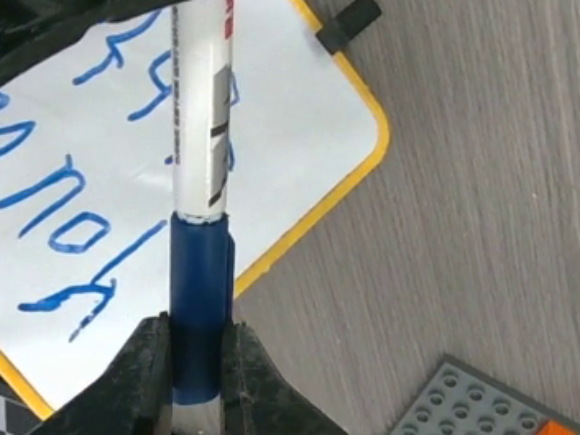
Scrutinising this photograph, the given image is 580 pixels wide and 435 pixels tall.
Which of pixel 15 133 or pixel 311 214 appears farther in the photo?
pixel 311 214

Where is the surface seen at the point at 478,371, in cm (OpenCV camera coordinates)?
(10.7, 8.9, 42.1)

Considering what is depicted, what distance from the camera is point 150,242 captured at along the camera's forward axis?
293mm

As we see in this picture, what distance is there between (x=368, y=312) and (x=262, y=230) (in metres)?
0.133

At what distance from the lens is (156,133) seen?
11.83 inches

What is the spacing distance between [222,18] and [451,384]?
1.140 ft

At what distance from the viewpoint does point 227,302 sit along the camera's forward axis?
14.0cm

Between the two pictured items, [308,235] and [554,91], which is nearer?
[554,91]

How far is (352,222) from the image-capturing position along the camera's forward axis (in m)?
0.404

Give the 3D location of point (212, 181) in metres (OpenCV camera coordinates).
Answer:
(-0.014, -0.006, 0.126)

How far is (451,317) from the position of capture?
41.3cm

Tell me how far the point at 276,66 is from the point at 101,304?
0.136m

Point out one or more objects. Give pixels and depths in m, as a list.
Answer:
- marker (197, 109): 0.120 m

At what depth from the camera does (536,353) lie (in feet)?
1.339

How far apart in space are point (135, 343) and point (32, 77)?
19.6 centimetres

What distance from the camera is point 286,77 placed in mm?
333

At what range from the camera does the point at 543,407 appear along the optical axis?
418mm

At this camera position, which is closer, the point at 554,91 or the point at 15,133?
the point at 15,133
